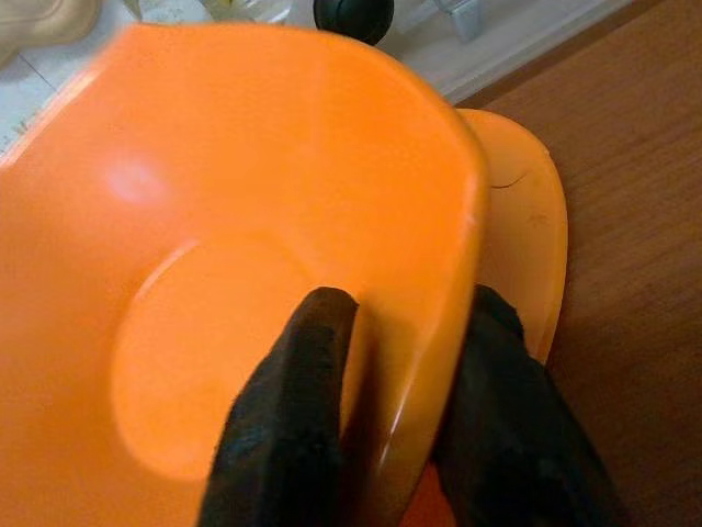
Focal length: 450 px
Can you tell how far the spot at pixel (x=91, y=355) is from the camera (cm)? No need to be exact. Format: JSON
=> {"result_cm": 18}
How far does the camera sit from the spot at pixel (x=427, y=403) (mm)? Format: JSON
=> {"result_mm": 69}
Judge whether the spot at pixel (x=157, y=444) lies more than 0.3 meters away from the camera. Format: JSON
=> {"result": false}
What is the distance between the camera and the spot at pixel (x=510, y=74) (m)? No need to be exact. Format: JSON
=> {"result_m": 0.21}
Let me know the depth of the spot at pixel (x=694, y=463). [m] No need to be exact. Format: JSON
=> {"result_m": 0.10}
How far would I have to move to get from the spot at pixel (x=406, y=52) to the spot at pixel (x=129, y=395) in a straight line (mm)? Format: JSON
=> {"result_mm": 217}
